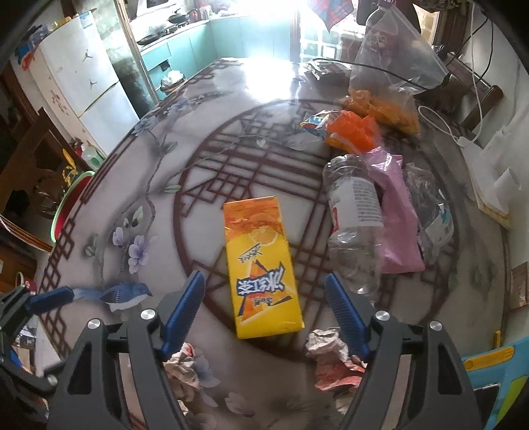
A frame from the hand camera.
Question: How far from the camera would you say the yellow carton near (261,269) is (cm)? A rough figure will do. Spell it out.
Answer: seventeen centimetres

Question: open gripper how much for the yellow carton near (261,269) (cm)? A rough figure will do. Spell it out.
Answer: six centimetres

